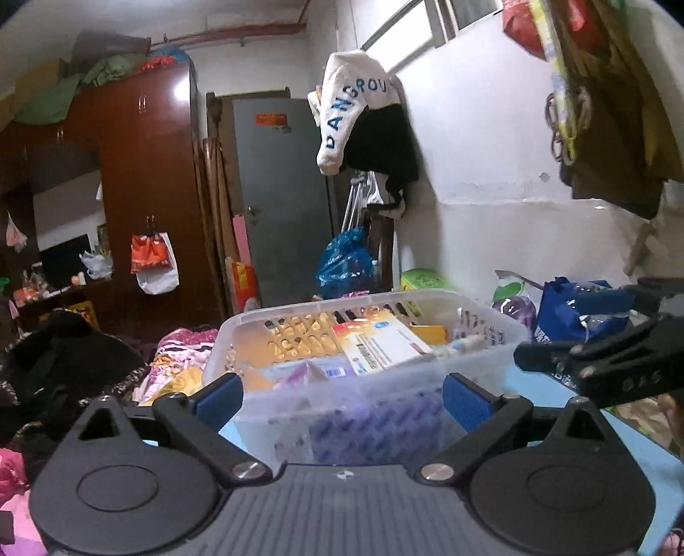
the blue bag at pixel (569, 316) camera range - 60.8 centimetres
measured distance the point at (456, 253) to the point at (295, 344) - 103.2 centimetres
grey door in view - Yes
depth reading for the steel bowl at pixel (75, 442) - Can't see any steel bowl
